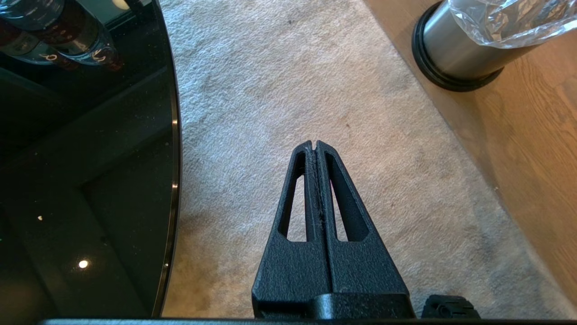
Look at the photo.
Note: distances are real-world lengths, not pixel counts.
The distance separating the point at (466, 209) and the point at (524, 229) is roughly 15cm.
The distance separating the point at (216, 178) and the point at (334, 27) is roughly 46cm.
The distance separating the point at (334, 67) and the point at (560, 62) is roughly 56cm.
